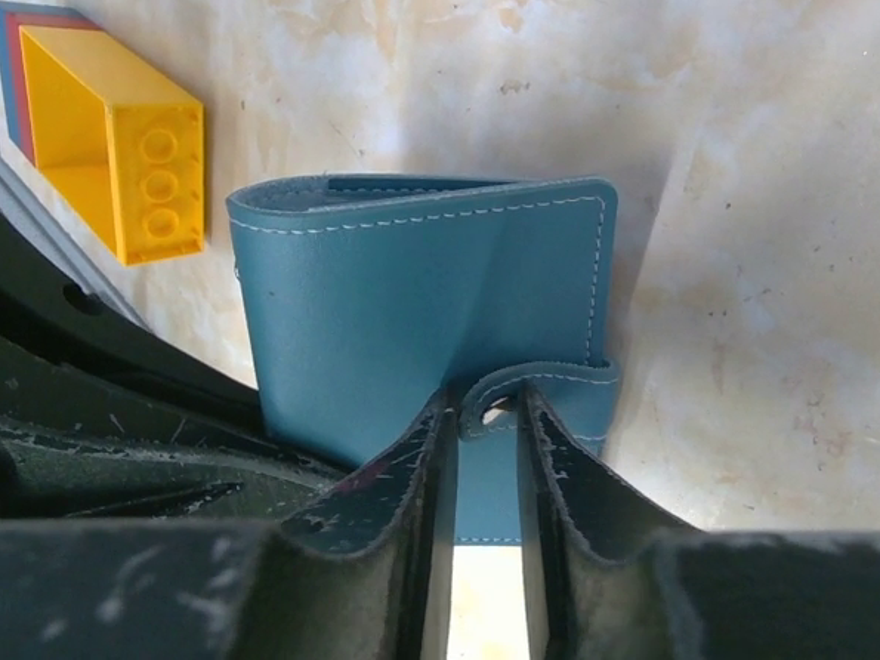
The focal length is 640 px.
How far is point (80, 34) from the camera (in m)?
0.27
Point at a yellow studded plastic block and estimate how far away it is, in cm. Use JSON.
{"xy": [116, 119], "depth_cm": 22.0}
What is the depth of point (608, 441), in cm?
16.2
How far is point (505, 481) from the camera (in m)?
0.16
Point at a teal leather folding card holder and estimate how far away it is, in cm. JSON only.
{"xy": [425, 281], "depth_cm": 13.4}
